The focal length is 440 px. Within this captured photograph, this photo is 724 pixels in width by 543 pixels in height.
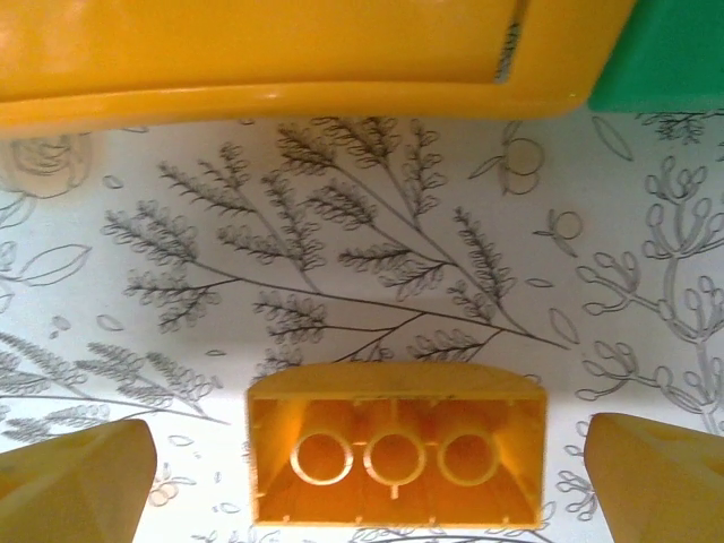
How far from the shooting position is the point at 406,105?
0.077 metres

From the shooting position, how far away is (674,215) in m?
0.108

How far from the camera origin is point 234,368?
0.384 ft

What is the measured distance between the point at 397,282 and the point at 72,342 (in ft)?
0.290

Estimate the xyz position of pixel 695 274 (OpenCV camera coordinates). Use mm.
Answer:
(83, 1, 110)

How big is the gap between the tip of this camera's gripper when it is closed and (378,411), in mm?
7

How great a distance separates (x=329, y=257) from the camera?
4.43 inches

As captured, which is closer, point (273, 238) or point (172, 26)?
point (172, 26)

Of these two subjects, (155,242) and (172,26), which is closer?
(172,26)

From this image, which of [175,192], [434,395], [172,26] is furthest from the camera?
[175,192]

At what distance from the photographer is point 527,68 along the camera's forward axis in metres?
0.070

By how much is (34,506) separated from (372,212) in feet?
0.275

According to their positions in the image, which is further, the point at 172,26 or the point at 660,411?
the point at 660,411

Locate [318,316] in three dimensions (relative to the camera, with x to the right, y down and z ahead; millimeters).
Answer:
(-12, 12, 115)

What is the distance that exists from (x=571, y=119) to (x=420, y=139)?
37 millimetres

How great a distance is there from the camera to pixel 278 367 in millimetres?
117

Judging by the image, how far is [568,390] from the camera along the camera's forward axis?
0.115 m

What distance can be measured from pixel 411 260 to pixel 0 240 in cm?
10.7

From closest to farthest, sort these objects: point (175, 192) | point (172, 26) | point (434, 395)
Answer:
point (172, 26), point (434, 395), point (175, 192)

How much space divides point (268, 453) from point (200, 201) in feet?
0.207

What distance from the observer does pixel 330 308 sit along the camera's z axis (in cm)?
11.4

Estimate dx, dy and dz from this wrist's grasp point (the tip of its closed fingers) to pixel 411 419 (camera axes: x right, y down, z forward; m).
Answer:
(0.009, -0.003, 0.004)

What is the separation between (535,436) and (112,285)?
0.361 feet

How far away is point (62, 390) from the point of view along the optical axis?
11.9 centimetres

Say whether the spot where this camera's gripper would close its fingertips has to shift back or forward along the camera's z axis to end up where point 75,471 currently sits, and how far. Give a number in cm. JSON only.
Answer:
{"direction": "back", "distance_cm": 2.3}

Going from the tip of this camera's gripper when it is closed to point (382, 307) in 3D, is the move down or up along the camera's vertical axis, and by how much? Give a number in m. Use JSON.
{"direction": "up", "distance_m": 0.026}

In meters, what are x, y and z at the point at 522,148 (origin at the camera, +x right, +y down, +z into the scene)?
(0.038, -0.030, 0.107)
